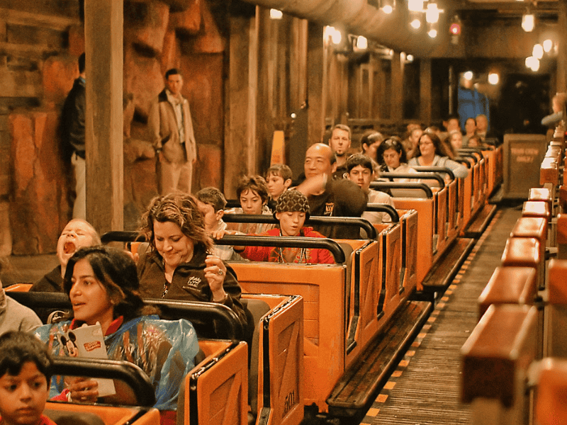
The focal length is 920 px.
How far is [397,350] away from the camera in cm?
561

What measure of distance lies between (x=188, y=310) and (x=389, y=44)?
47.9 feet

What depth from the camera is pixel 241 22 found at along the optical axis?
10.3 metres

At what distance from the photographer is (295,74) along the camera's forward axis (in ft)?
47.0

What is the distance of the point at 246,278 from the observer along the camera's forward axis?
456cm

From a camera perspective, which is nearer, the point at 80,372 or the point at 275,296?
the point at 80,372

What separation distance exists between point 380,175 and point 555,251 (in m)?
5.82

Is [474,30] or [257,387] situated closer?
[257,387]

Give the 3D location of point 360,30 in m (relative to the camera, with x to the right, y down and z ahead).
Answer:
(1.15, -2.73, 13.84)

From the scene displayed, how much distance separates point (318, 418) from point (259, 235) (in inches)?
38.2

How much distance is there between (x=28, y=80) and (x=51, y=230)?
1.41m

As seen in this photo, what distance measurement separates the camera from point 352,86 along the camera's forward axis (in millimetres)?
21405

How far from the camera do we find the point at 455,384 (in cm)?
524

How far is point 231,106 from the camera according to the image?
1037 cm

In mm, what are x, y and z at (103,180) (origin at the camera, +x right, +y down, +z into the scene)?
(-1200, -210, 6145)

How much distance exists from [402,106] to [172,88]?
1386 centimetres

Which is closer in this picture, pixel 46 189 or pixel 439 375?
pixel 439 375

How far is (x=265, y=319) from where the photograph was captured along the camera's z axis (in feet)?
11.6

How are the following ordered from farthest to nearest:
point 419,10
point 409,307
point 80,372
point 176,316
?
point 419,10, point 409,307, point 176,316, point 80,372

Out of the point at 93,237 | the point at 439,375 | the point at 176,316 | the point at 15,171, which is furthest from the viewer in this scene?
the point at 15,171

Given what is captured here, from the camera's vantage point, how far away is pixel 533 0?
59.5 ft

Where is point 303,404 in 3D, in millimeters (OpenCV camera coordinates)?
(94, 895, 4312)

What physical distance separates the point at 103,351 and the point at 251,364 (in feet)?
2.71
